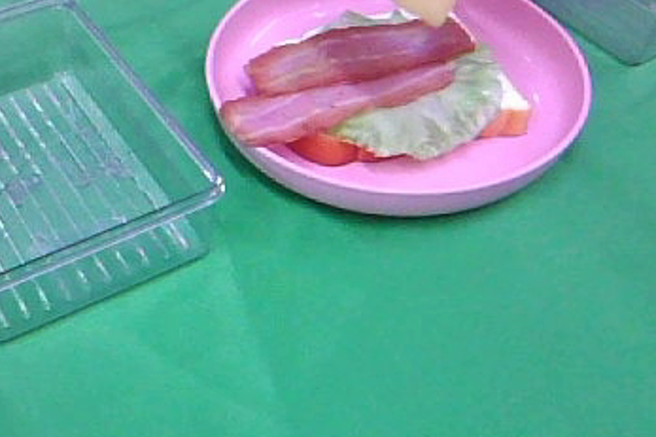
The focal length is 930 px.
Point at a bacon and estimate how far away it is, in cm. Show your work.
Pixel: (259, 120)
Opposite edges: (226, 126), (437, 89)
Apparent size = √((437 − 226)² + (126 − 89)²) = 214 px
Actual size ≈ 11.9 cm
Depth = focal length × actual size ÷ apparent size = 930 × 11.9 ÷ 214 = 51.7 cm
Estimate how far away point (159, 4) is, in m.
0.618
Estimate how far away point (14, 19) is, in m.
0.535
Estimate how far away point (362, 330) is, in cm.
44.1
